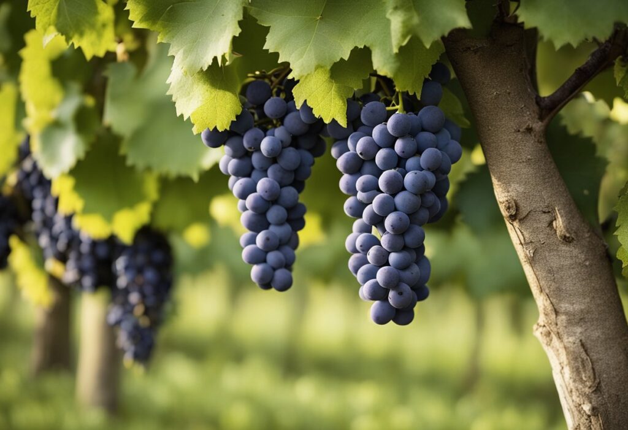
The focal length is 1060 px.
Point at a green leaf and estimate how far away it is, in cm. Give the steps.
Location: (152, 118)
Opposite edges: (121, 63), (184, 175)
Span in the image = sqrt((184 - 121)**2 + (175 - 63)**2) = 129 px
True span ~ 14.1 cm
Distance = focal length * true span / span in the image = 1060 * 14.1 / 129 = 115.9 cm
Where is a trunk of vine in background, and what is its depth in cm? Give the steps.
Location: (97, 355)
Opposite edges: (95, 292), (100, 408)
Span in the image = sqrt((100 - 95)**2 + (408 - 292)**2) = 116 px
True span ~ 20.0 cm
Distance = focal length * true span / span in the image = 1060 * 20.0 / 116 = 182.8 cm
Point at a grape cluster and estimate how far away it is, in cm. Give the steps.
Location: (395, 197)
Opposite edges: (381, 322), (435, 68)
Span in the image = sqrt((435 - 381)**2 + (322 - 68)**2) = 260 px
True span ~ 21.5 cm
Distance = focal length * true span / span in the image = 1060 * 21.5 / 260 = 87.7 cm
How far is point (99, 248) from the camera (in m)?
1.393
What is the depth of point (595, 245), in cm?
89.2
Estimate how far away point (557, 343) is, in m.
0.887
